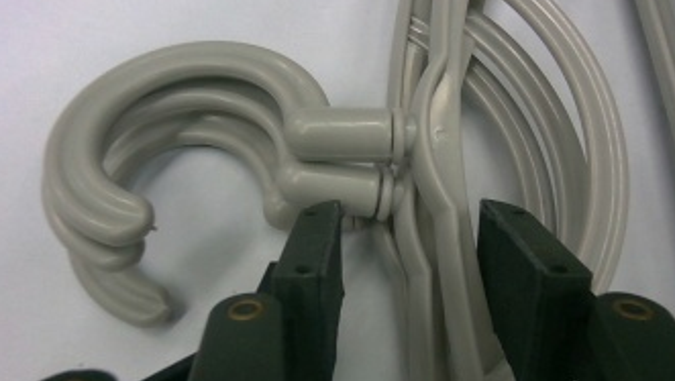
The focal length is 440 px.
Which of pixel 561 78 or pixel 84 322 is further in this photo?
pixel 561 78

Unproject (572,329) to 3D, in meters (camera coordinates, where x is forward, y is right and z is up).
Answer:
(0.064, 0.036, -0.021)

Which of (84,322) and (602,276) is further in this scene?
(84,322)

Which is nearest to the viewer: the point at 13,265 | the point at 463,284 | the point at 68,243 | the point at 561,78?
the point at 463,284

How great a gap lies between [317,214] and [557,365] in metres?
0.052

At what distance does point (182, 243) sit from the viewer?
0.132 m

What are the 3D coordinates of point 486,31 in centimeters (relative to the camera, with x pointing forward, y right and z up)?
(13.1, 4.5, 4.8)

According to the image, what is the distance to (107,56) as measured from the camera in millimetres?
150

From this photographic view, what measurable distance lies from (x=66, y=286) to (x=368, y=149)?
93mm

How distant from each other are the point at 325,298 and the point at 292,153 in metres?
0.041

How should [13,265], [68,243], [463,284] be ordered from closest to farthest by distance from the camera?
1. [463,284]
2. [68,243]
3. [13,265]

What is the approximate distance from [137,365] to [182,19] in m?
0.110

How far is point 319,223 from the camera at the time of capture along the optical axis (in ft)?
0.289

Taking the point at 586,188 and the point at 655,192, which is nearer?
the point at 586,188

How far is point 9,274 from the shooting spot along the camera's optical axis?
12.9 centimetres

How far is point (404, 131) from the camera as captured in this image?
0.099m

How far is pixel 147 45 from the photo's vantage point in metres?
0.151

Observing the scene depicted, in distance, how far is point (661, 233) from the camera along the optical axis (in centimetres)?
13.5

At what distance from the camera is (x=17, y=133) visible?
0.464 ft

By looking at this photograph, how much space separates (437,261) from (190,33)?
11.3cm

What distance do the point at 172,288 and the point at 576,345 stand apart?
0.344ft

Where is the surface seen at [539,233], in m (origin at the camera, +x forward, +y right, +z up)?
(0.078, 0.037, -0.008)

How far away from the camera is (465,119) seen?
0.143 meters
